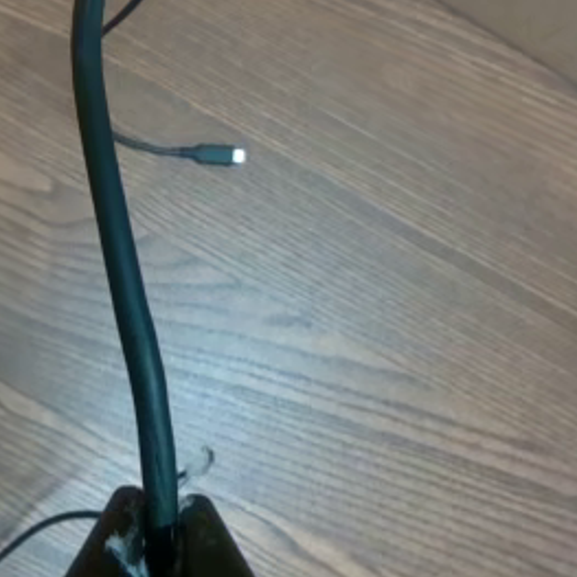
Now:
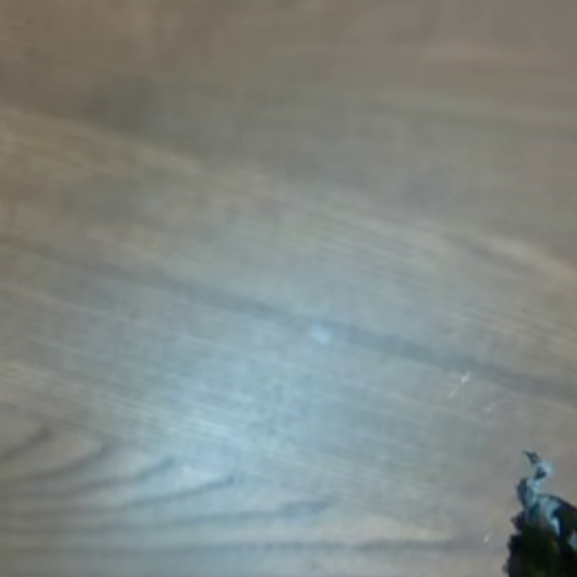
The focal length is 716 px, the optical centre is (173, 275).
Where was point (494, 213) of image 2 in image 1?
[314, 508]
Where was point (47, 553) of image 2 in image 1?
out of view
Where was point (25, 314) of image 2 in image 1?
out of view
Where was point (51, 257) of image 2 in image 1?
out of view
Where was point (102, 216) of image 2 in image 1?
out of view
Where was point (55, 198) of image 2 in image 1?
out of view
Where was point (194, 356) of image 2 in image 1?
out of view
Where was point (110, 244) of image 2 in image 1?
out of view
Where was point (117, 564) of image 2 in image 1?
out of view
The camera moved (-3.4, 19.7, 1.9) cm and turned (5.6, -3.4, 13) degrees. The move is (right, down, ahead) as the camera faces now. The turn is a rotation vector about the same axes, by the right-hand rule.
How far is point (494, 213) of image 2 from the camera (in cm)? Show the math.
Same point in image 1: (314, 508)
Lens distortion: small
Corrected for the turn = (314, 508) rotated by (-5.6, 3.4, -13) degrees = (424, 547)
Shift in y = 547 - 213 = 334 px
Pixels from centre = 547 - 275 = 272 px
Depth = (focal length * move down - pixels from centre * move ahead) / shift = (716 * 19.7 - 272 * 1.9) / 334 = (14105.2 - 516.8) / 334 = 13588.4 / 334 = 40.7 cm
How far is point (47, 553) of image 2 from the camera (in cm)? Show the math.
Same point in image 1: out of view, so can't triangulate
Depth by eye: about 33.7 cm
